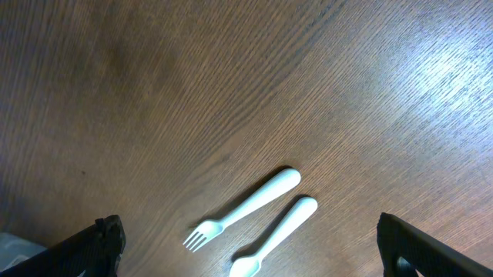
In the photo, the white fork at <285, 181> is found to the right of the gripper.
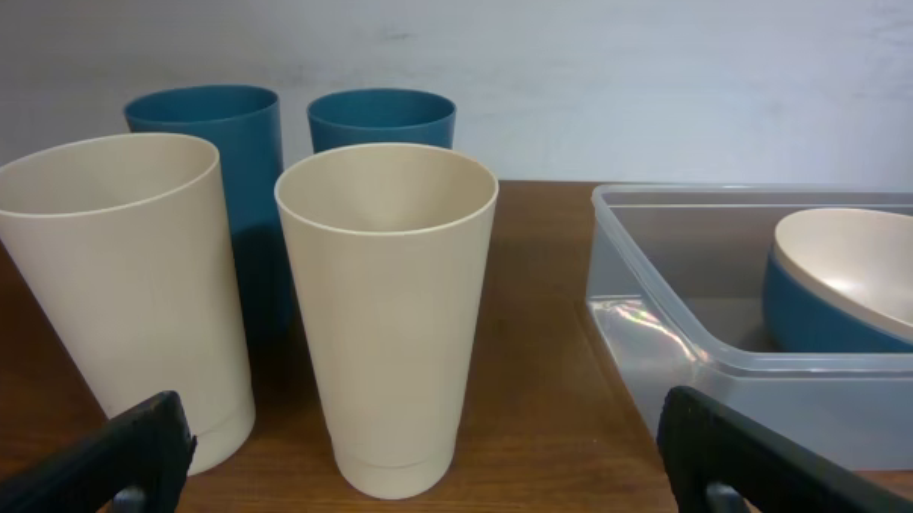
In the photo, the container at <682, 239> is found to the right of the gripper.
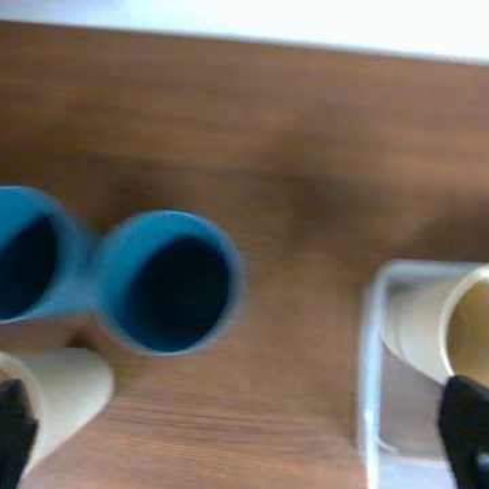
In the photo, the blue cup at <11, 256> is found to the left of the gripper.
